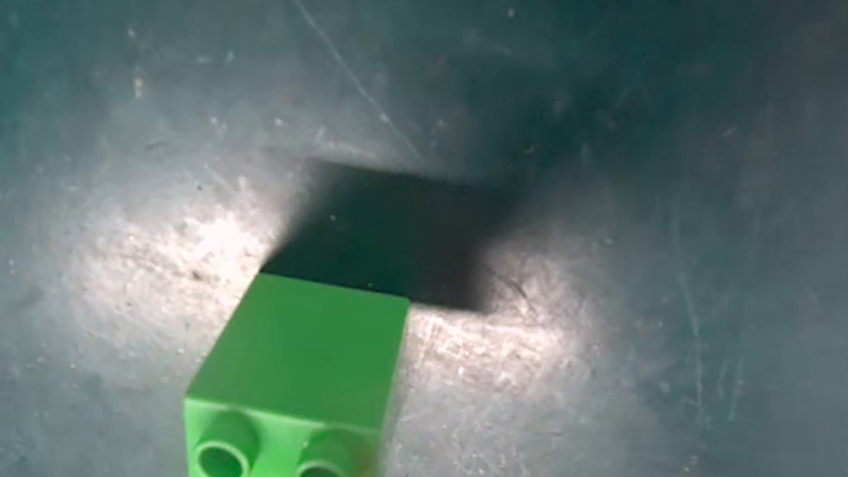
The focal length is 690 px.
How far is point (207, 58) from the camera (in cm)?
12.3
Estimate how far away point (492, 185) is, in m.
0.126
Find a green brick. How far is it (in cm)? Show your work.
Position in the image: (290, 388)
Edge pixels: (185, 405), (382, 438)
Size in the image = sqrt((382 - 185)^2 + (438 - 405)^2) = 200 px
Real size ≈ 3.2 cm
Distance = focal length * real size / size in the image = 690 * 3.2 / 200 = 11.0 cm
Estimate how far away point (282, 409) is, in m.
0.111
